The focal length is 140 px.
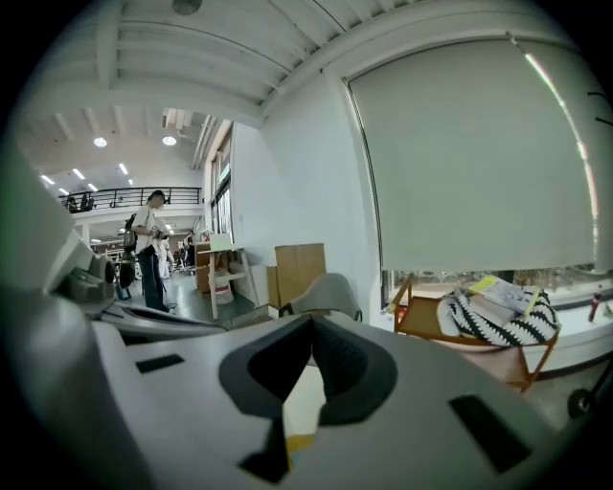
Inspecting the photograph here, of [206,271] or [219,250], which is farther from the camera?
[206,271]

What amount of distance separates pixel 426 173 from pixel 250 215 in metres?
2.036

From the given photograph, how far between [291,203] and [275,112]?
128.0cm

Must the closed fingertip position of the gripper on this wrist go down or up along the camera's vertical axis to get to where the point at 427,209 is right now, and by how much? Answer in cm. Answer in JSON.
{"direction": "up", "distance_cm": 26.8}

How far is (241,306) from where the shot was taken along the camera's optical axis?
1.656 m

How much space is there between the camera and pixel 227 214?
3778mm

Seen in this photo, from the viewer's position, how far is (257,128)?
5.460 ft

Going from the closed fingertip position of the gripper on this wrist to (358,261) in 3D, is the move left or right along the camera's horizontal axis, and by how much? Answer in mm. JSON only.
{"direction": "right", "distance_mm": 327}

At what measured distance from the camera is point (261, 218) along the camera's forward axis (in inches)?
69.80

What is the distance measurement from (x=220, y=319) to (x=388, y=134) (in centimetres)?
230.1

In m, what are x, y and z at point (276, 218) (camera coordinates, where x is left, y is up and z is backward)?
(0.364, 0.262, -1.535)

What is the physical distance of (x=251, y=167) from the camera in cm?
188.0

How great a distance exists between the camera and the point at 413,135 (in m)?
0.728

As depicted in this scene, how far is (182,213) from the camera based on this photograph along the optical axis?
5.216 metres

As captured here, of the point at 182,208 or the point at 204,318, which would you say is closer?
the point at 204,318

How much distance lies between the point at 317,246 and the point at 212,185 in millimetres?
6203

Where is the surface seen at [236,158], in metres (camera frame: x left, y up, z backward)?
(1.380, 1.581, -2.317)

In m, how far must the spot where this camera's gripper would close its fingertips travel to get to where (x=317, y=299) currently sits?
0.991

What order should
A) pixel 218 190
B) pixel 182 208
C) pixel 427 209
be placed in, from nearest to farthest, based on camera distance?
pixel 427 209
pixel 218 190
pixel 182 208

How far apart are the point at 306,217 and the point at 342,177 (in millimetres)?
452

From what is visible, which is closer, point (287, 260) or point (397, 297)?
point (397, 297)

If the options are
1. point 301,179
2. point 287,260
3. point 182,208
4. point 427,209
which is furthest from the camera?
point 182,208

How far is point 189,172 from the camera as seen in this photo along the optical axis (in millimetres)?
5226

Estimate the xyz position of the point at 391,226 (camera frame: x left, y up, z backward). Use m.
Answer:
(-0.576, 0.117, -0.946)

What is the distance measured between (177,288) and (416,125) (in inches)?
173.01

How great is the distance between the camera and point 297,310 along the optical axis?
38.32 inches

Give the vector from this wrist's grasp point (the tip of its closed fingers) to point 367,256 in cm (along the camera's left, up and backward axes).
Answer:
(-36.9, -3.1, -77.0)
